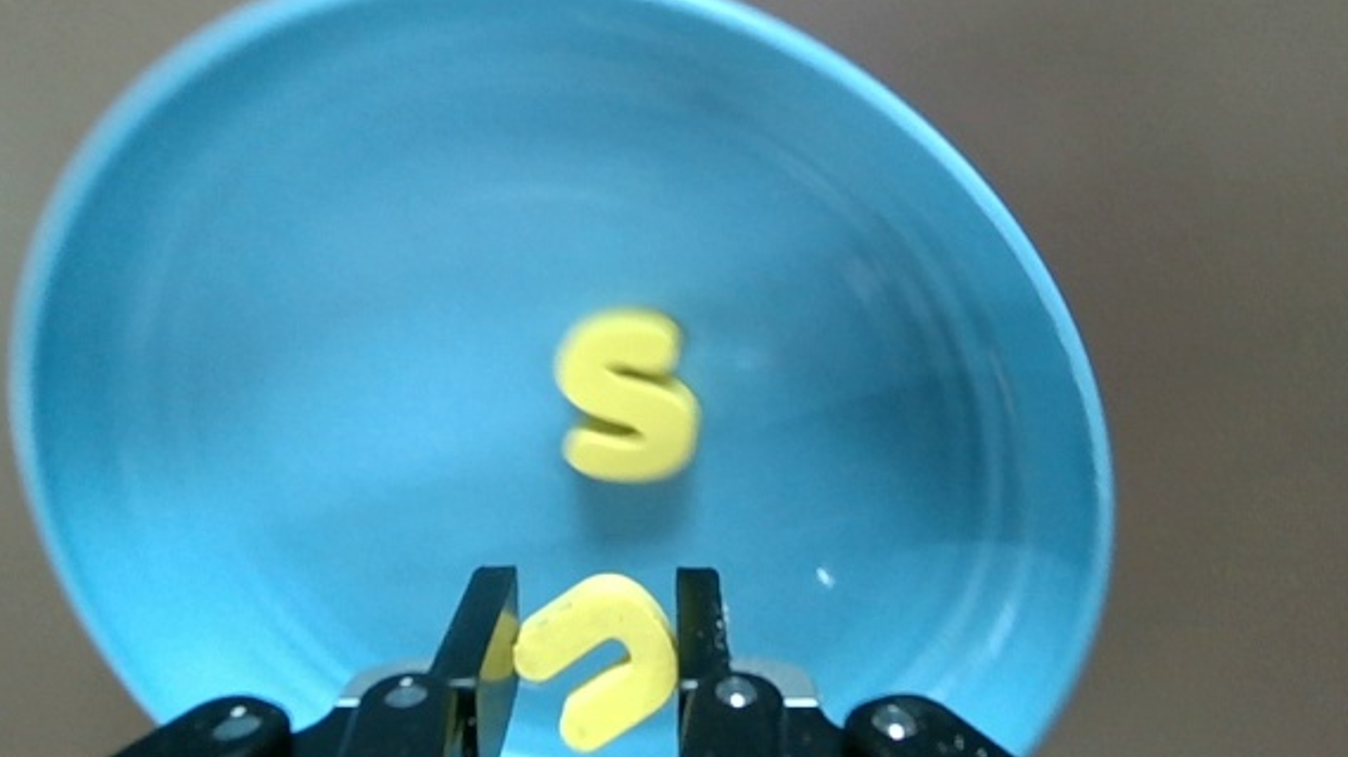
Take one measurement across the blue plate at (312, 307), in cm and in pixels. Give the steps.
Actual size ≈ 18.0 cm
Opposite edges: (16, 324), (1088, 365)
Size in the image = sqrt((1088 - 16)^2 + (365 - 324)^2) = 1073 px
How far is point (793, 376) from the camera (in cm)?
16.5
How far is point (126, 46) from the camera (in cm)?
17.1
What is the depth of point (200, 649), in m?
0.193
